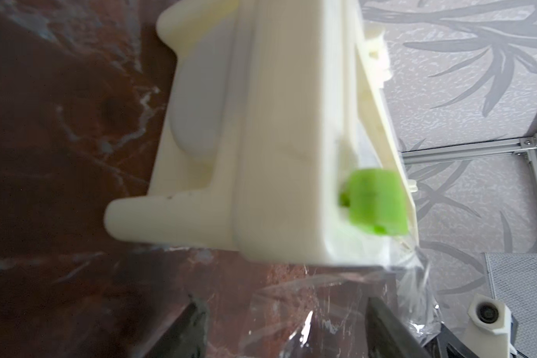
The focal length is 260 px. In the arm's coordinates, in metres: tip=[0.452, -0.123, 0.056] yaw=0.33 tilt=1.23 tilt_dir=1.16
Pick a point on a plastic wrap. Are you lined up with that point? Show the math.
Plastic wrap: pixel (304, 329)
Where the gripper would land, going straight down: (198, 300)
Offset right in the image ≈ 0.113 m
Offset up in the image ≈ -0.035 m
Image right, in the arm's axes = (cos(yaw), sin(yaw)) = (cos(0.33), sin(0.33)) = (0.946, 0.324)
Image up, in the arm's axes = (-sin(yaw), cos(yaw)) = (-0.324, 0.946)
Move = offset right · image right + offset up · image up = 0.113 · (0.946, 0.324) + (-0.035) · (-0.324, 0.946) = (0.118, 0.004) m
Goal = tip + move = (0.452, -0.123) + (0.118, 0.004) = (0.570, -0.119) m
Length of the move = √(0.118² + 0.004²) = 0.118 m
Lined up (within 0.02 m)? 0.118 ≥ 0.02, so no
